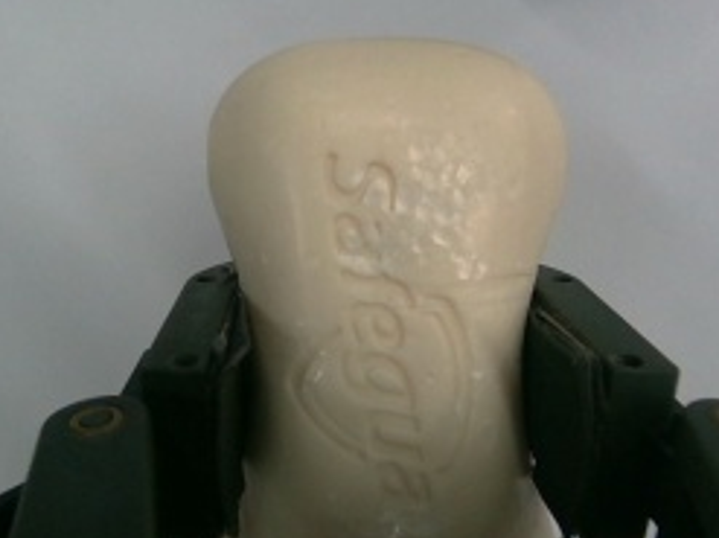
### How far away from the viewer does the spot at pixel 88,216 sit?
approximately 16.8 centimetres

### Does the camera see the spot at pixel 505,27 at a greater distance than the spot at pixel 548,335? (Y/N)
Y

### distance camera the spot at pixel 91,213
approximately 16.9 centimetres

